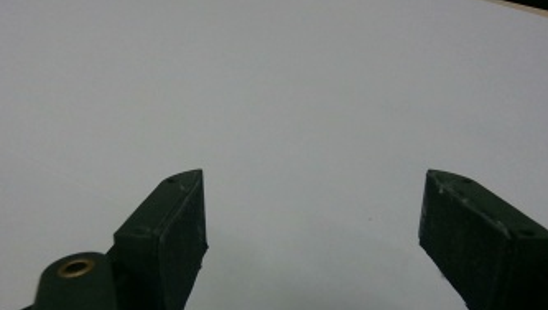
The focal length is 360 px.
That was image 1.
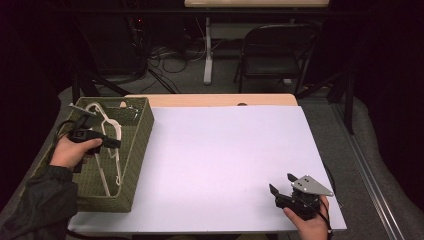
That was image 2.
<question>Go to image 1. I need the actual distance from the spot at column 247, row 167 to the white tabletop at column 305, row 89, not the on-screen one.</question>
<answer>8.6 cm</answer>
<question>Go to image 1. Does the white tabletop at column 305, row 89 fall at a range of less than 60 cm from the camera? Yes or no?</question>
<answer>yes</answer>
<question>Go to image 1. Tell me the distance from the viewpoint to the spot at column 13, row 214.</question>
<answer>17.6 cm</answer>
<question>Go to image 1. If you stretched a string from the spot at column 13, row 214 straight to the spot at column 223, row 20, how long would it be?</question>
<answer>23.2 cm</answer>
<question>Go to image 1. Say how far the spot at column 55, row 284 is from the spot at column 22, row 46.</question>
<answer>29.5 cm</answer>
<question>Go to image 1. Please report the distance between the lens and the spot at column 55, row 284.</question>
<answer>6.2 cm</answer>
